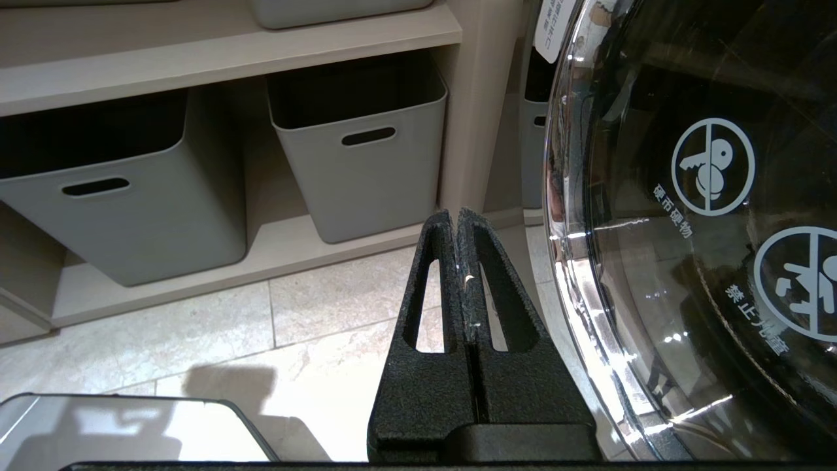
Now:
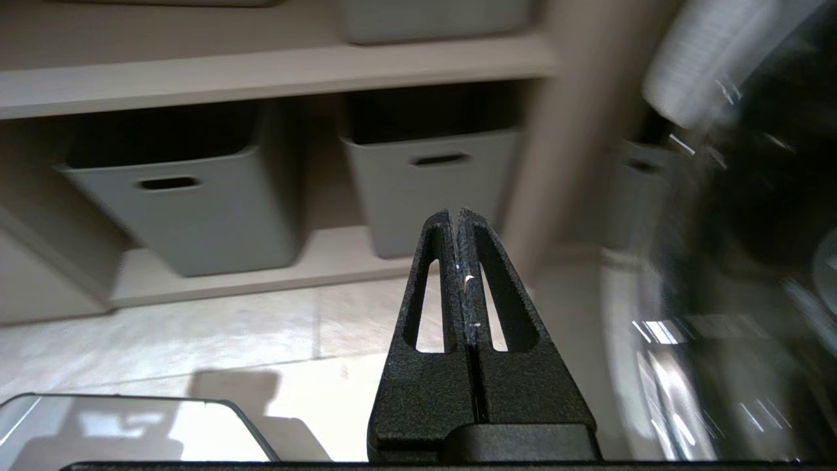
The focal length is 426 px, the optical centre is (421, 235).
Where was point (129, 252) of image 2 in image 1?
[66, 269]
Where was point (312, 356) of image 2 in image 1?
[271, 346]
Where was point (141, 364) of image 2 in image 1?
[92, 379]
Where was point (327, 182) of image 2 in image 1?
[267, 176]
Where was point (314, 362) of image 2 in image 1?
[273, 352]
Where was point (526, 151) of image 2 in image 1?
[451, 120]
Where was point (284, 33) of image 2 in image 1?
[196, 24]
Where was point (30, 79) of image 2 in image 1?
out of view
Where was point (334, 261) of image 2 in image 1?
[282, 252]
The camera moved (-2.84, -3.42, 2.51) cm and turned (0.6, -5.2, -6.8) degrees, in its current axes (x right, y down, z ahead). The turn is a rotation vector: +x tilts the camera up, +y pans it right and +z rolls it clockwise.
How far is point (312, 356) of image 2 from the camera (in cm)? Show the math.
In image 1: (271, 346)
Lens distortion: small
Corrected for the turn = (271, 346) rotated by (-0.6, 5.2, 6.8) degrees = (301, 332)
Parallax in y = 332 − 356 = -24 px
Pixels from centre = 332 − 235 = 97 px
Depth = (focal length × move down − pixels from centre × move ahead) / parallax = (426 × (-3.42) − 97 × 2.51) / (-24) = (-1456.92 − 243.47) / (-24) = -1700.39 / (-24) = 70.8 cm
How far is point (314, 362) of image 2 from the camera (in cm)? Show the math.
In image 1: (273, 352)
Lens distortion: small
Corrected for the turn = (273, 352) rotated by (-0.6, 5.2, 6.8) degrees = (302, 338)
Parallax in y = 338 − 362 = -24 px
Pixels from centre = 338 − 235 = 103 px
Depth = (focal length × move down − pixels from centre × move ahead) / parallax = (426 × (-3.42) − 103 × 2.51) / (-24) = (-1456.92 − 258.53) / (-24) = -1715.45 / (-24) = 71.5 cm
